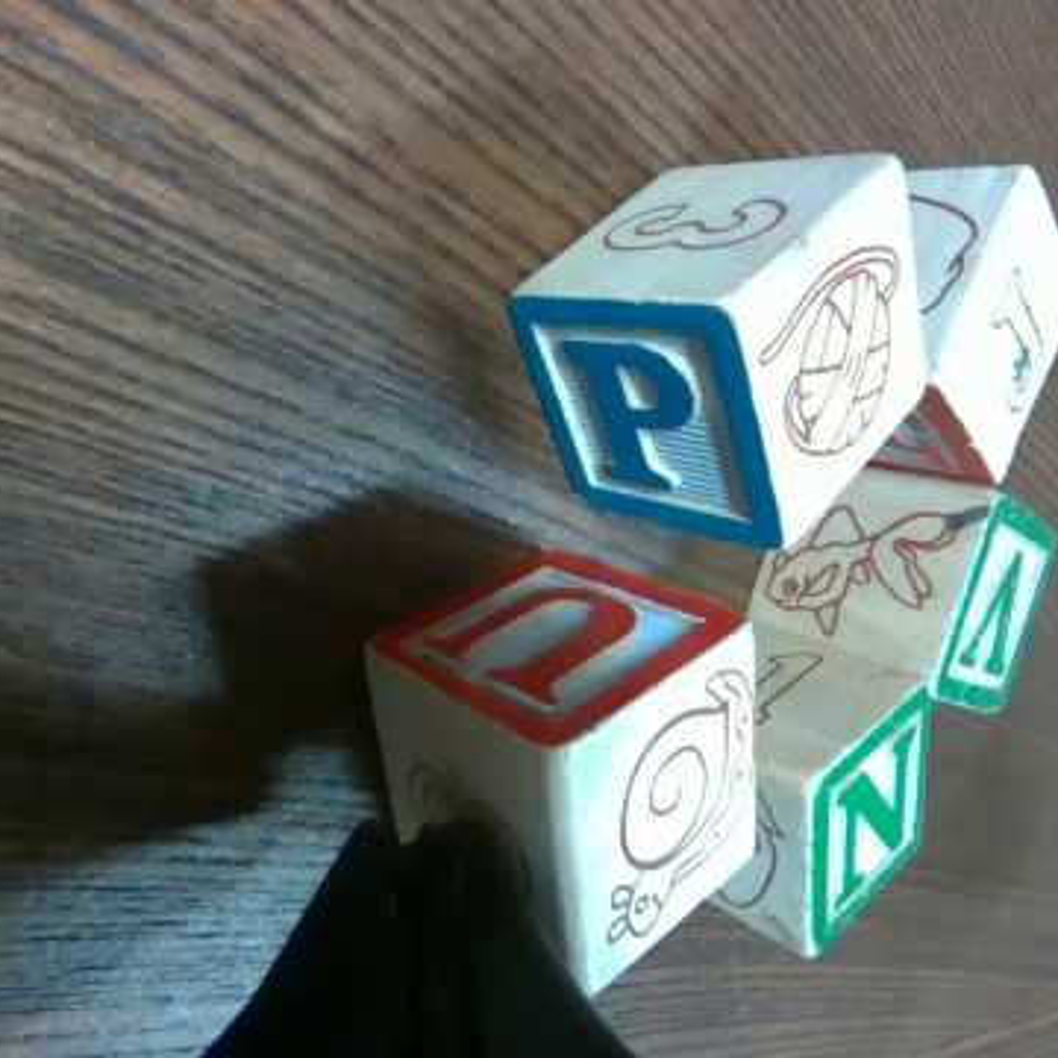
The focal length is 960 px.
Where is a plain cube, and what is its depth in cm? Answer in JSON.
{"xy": [988, 239], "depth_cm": 11.2}
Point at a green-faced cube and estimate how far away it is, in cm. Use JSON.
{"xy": [909, 583], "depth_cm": 13.2}
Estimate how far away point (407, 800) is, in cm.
10.5
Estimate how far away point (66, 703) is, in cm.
8.4
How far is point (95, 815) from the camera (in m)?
0.088
